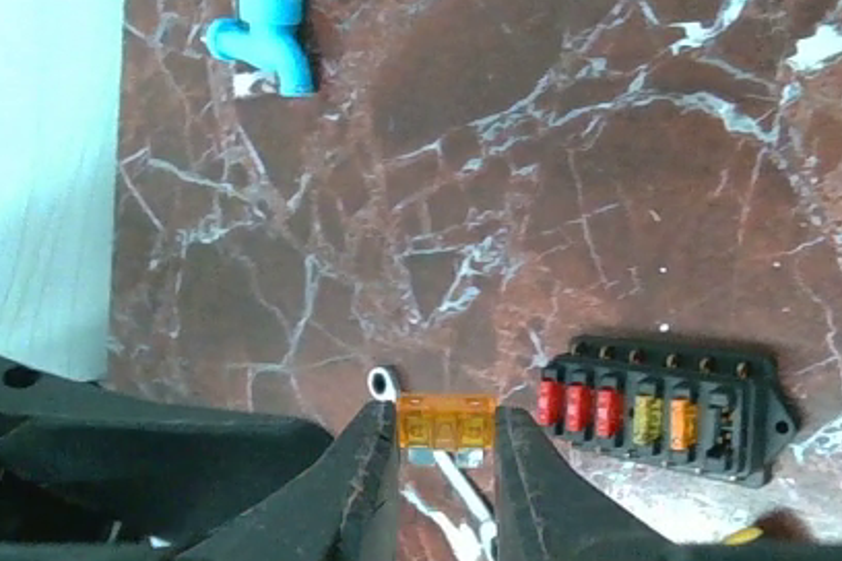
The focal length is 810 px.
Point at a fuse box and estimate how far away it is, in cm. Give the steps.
Location: (671, 403)
Endpoints: (544, 370), (795, 428)
Apparent size = √((795 − 544)² + (428 − 370)²) = 258 px
Actual size ≈ 10.1 cm
Distance = focal length × actual size ÷ apparent size = 810 × 10.1 ÷ 258 = 31.7 cm
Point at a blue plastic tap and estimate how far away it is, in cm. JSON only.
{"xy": [258, 38], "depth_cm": 49.0}
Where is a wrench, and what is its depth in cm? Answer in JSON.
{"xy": [382, 382], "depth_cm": 47.2}
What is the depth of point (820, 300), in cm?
29.9
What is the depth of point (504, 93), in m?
0.40
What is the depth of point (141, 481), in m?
0.20
